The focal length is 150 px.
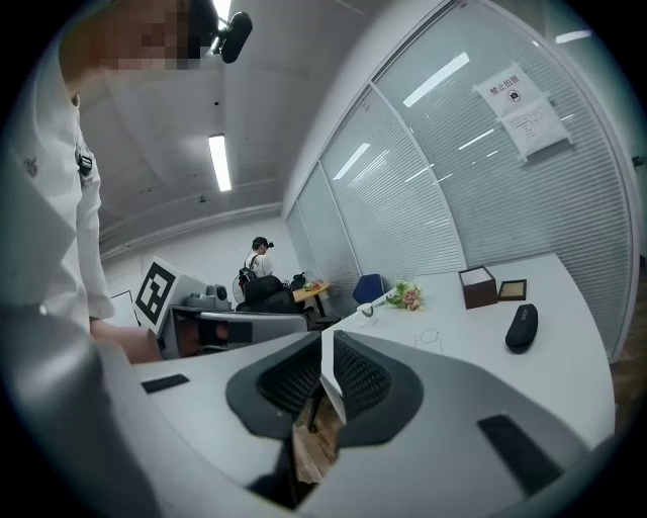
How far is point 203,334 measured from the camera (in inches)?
4.14

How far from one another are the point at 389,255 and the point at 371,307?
2.577 feet

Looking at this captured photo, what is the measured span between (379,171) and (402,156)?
0.24m

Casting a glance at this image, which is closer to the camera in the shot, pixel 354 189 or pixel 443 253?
pixel 443 253

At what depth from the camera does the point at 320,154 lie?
1685mm

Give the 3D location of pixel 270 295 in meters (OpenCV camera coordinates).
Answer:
(-0.457, 0.315, 1.177)

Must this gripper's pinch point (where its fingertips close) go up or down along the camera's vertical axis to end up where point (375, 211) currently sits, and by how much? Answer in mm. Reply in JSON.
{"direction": "up", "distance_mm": 456}

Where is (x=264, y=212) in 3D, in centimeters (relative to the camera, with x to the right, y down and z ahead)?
(-145.9, -102.8, 335.2)

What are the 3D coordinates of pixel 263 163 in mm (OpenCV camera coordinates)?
(-1259, -1854, 2632)

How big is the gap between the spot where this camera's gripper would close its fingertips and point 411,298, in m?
0.66

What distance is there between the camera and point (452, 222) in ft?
2.57

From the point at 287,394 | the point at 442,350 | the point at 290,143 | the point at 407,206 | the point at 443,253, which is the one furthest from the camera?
the point at 290,143

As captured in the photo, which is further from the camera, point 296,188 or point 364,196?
point 296,188

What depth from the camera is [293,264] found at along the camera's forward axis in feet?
11.06

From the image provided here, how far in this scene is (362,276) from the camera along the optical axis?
161.4 cm

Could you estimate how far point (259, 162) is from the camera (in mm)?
2571

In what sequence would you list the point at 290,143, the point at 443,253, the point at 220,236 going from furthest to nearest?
the point at 220,236 → the point at 290,143 → the point at 443,253

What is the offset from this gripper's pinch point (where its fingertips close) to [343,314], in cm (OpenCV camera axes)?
(26.3, 84.8, 221.8)

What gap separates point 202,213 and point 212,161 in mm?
1709

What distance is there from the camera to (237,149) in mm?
2089

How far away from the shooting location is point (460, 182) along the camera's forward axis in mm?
681

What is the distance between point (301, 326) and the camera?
13.1cm

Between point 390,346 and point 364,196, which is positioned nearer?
point 390,346

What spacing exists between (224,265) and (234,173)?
188.9 cm

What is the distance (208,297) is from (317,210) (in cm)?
212.6

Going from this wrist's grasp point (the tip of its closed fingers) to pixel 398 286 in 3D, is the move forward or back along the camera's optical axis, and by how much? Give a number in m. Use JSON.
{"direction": "forward", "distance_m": 0.621}

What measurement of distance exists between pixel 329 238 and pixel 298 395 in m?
2.04
